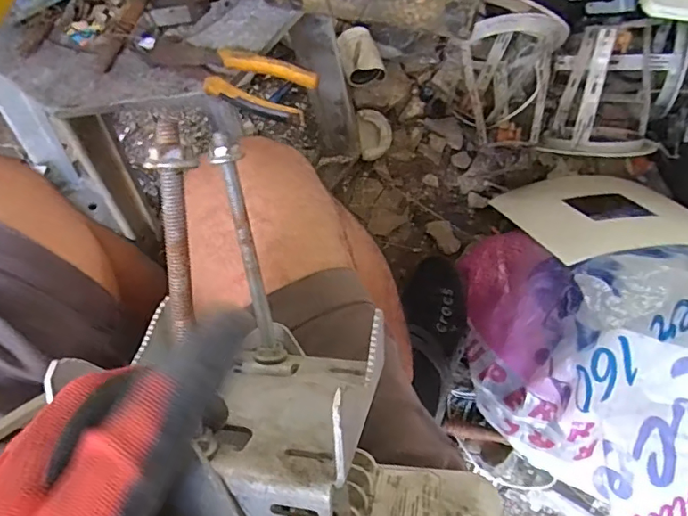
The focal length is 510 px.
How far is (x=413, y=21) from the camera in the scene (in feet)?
1.51

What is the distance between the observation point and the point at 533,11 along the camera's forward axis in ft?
2.47

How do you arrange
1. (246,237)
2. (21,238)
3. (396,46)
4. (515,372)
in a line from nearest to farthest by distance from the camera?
1. (246,237)
2. (21,238)
3. (515,372)
4. (396,46)

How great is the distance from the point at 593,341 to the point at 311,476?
1.619 feet

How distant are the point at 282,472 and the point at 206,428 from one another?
0.03 m

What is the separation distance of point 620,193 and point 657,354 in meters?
0.31

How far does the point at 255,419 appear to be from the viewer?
0.684ft

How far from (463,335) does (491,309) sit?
0.07 metres

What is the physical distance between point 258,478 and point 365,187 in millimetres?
722

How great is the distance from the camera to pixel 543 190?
0.83 m

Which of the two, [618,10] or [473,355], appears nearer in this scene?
[473,355]

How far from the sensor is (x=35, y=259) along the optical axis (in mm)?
332

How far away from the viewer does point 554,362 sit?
0.62 m

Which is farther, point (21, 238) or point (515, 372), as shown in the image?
point (515, 372)

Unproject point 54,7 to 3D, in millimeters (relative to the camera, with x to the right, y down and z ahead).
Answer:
(-288, -249, 493)

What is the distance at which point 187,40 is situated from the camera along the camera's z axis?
49.5 cm

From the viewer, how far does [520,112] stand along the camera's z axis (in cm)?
79.7

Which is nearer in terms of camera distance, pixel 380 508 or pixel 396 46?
pixel 380 508

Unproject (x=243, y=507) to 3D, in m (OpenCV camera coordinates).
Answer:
(-0.035, 0.087, 0.175)

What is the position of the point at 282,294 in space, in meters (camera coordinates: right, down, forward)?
(-0.042, 0.025, 0.344)

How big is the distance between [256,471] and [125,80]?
1.421 ft

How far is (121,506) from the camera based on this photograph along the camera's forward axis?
12.5 cm

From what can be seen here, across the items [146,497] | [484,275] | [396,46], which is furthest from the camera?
[396,46]
